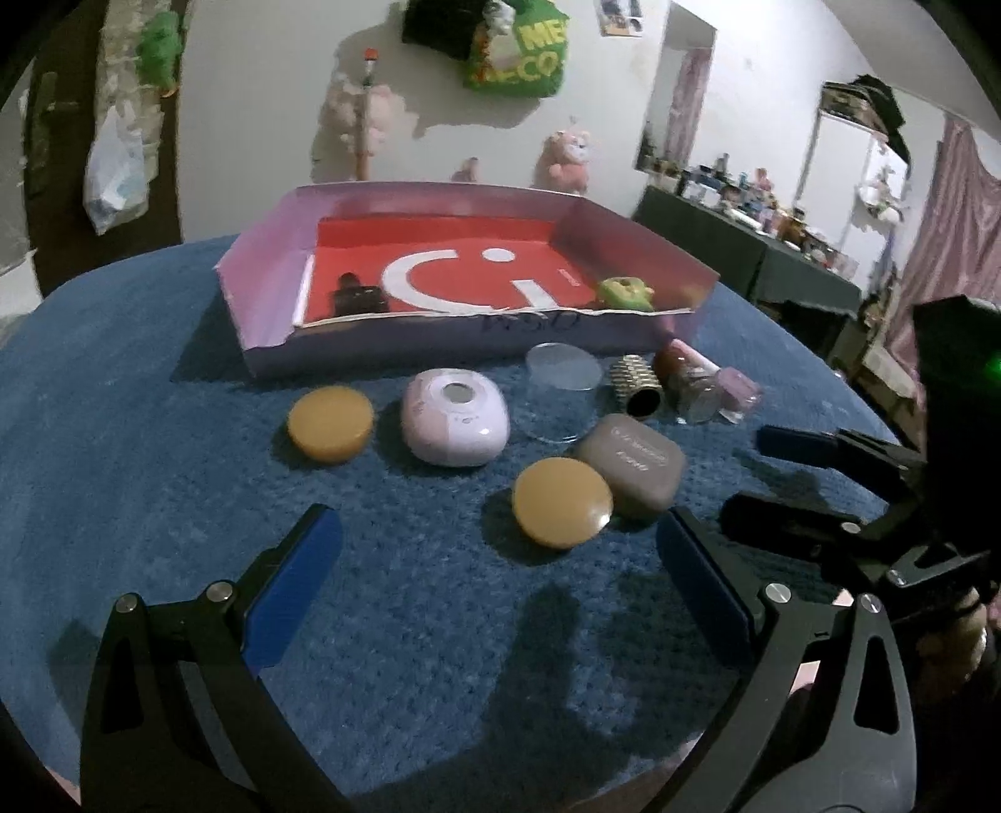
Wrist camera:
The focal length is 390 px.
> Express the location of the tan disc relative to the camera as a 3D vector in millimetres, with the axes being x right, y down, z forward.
(-69, 10, 150)
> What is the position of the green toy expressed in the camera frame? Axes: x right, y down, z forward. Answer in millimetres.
(94, -80, 270)
